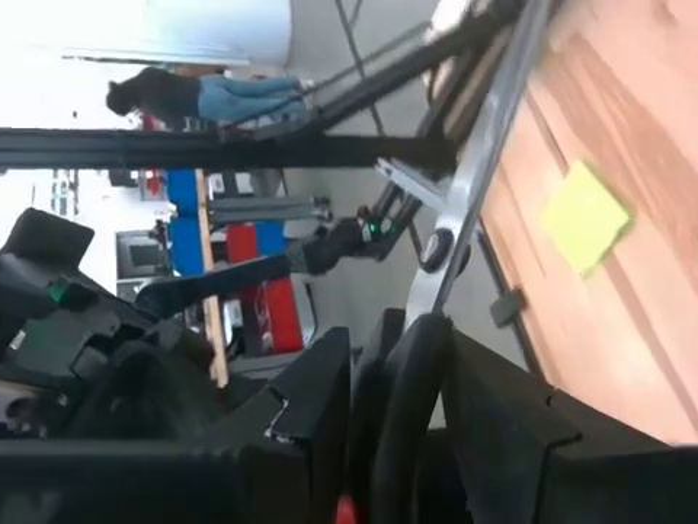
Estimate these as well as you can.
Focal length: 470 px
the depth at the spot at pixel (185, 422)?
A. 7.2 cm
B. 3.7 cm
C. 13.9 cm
C
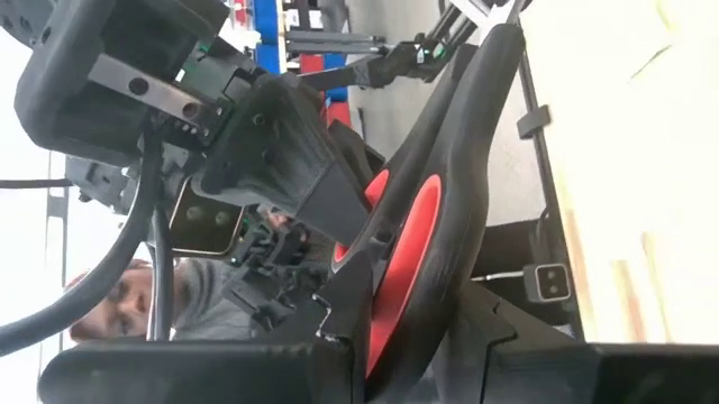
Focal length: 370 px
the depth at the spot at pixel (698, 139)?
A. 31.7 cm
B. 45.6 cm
A
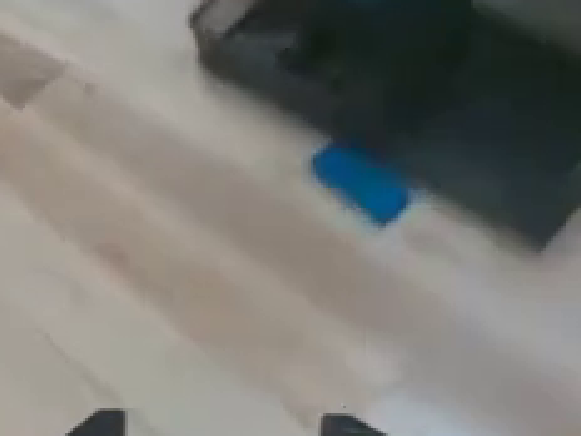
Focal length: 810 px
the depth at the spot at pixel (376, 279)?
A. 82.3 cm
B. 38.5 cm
B
